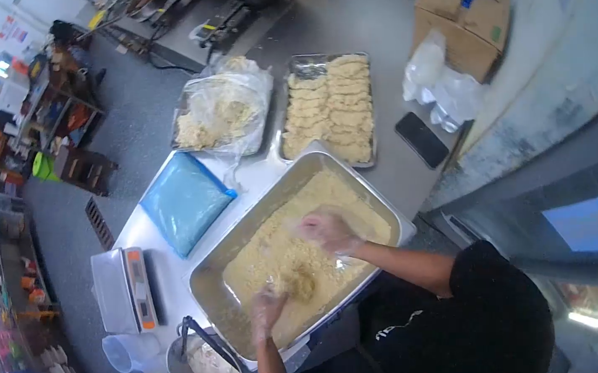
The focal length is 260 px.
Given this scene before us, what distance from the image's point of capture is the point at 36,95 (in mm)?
1090

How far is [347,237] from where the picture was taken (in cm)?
47.8

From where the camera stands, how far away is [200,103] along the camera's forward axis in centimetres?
75.9

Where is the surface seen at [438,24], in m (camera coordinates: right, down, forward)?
(0.391, -0.416, 0.514)

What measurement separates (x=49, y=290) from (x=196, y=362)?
2.057m

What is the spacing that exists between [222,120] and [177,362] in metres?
0.762

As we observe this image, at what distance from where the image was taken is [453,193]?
31.97 inches

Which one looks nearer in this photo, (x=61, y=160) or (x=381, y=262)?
(x=381, y=262)

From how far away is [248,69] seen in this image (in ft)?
2.703

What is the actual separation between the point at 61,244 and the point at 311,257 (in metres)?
2.268

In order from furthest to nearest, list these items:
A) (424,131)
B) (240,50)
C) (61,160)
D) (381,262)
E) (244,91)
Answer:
(61,160), (240,50), (244,91), (424,131), (381,262)

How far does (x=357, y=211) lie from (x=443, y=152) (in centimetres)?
29.4

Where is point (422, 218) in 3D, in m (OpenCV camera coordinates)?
(0.703, 0.188, 1.342)

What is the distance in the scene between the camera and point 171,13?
98.0cm

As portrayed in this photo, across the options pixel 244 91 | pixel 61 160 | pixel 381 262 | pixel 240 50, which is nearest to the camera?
pixel 381 262

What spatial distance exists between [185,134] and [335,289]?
0.660 m

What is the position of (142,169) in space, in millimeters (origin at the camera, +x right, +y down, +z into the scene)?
(-1244, -126, 1792)

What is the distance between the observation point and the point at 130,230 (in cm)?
79.9

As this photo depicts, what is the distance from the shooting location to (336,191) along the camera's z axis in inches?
27.35

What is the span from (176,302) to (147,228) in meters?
0.281

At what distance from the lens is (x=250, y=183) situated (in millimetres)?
781

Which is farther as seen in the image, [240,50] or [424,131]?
[240,50]

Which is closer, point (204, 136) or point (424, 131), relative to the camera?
point (424, 131)
